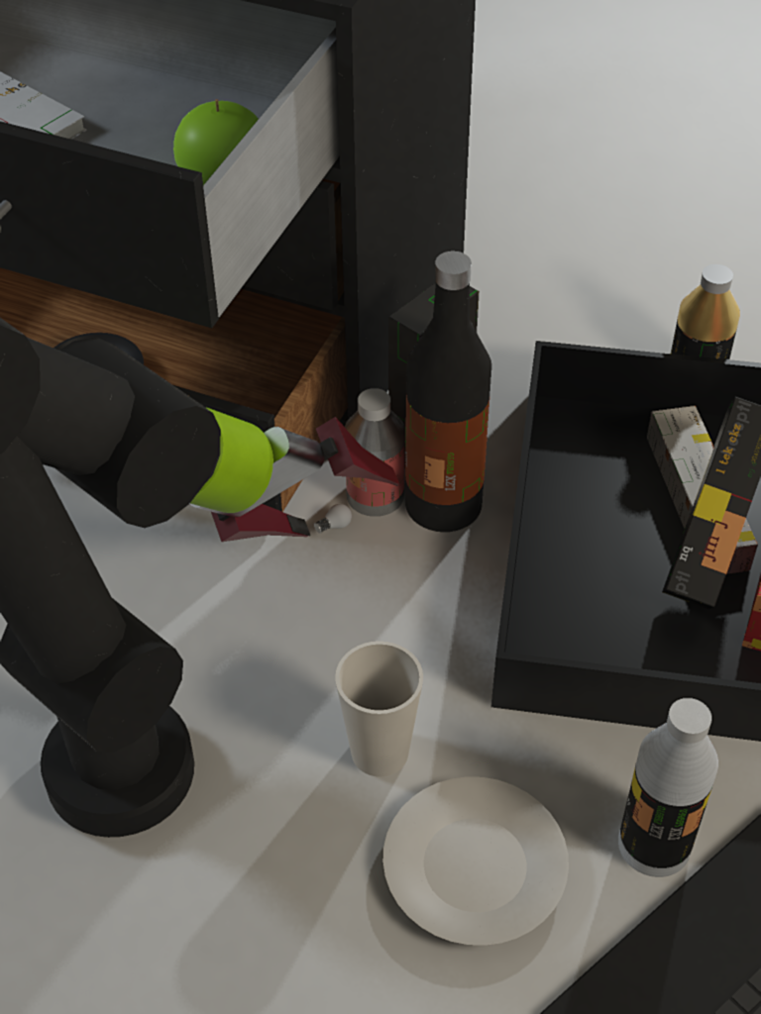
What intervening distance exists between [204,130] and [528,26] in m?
0.99

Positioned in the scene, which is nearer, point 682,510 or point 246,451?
point 246,451

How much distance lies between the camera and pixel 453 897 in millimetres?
1148

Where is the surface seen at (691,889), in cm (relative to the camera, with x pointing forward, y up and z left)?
(114.2, -30.2, -24.5)

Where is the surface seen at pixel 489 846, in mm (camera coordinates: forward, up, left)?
(1177, -276, -89)

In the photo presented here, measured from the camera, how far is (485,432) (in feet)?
4.37

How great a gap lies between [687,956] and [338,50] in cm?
76.2

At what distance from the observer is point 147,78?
1.34 meters

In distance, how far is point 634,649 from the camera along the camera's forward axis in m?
1.31

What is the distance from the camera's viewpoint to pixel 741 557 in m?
1.35

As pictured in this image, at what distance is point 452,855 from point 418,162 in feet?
2.17

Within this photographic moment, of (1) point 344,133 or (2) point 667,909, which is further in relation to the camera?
(1) point 344,133

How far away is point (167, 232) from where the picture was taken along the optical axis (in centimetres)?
106.0

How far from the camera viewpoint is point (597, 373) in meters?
1.49

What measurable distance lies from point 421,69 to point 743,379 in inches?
17.62

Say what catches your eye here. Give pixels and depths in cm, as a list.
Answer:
- plate [476, 861]: 116.9 cm
- bottle [382, 444]: 135.0 cm

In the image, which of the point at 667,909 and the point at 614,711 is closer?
the point at 667,909

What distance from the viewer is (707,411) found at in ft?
4.93
